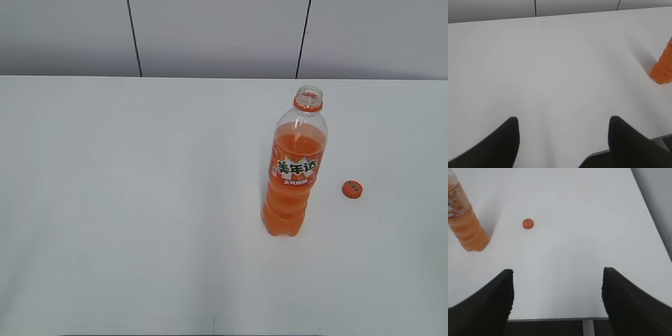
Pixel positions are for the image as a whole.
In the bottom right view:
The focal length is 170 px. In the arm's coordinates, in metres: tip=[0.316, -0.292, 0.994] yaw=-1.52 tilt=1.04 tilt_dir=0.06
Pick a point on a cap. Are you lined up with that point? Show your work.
Cap: at (528, 223)
Where the gripper would land, going straight down: (559, 334)
Gap right in the picture ≈ -0.080 m
Gap up in the picture ≈ 0.266 m
Picture right, in the arm's axes = (cos(yaw), sin(yaw)) = (cos(-1.52), sin(-1.52)) = (0.051, -0.999)
Picture up, in the arm's axes = (-sin(yaw), cos(yaw)) = (0.999, 0.051)
Move = gap right × picture right + gap up × picture up = -0.080 × (0.051, -0.999) + 0.266 × (0.999, 0.051) = (0.262, 0.093) m
Goal = tip + move = (0.316, -0.292) + (0.262, 0.093) = (0.578, -0.199) m
Distance to move = √(0.262² + 0.093²) = 0.278 m
Lined up (within 0.02 m)? 0.278 ≥ 0.02, so no
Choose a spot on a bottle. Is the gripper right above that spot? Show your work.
Bottle: at (465, 224)
Where the gripper would land, going straight down: (559, 334)
Gap right in the picture ≈ -0.194 m
Gap up in the picture ≈ 0.198 m
Picture right, in the arm's axes = (cos(yaw), sin(yaw)) = (cos(-1.52), sin(-1.52)) = (0.051, -0.999)
Picture up, in the arm's axes = (-sin(yaw), cos(yaw)) = (0.999, 0.051)
Move = gap right × picture right + gap up × picture up = -0.194 × (0.051, -0.999) + 0.198 × (0.999, 0.051) = (0.188, 0.204) m
Goal = tip + move = (0.316, -0.292) + (0.188, 0.204) = (0.504, -0.088) m
Distance to move = √(0.188² + 0.204²) = 0.277 m
Lined up (within 0.02 m)? 0.277 ≥ 0.02, so no
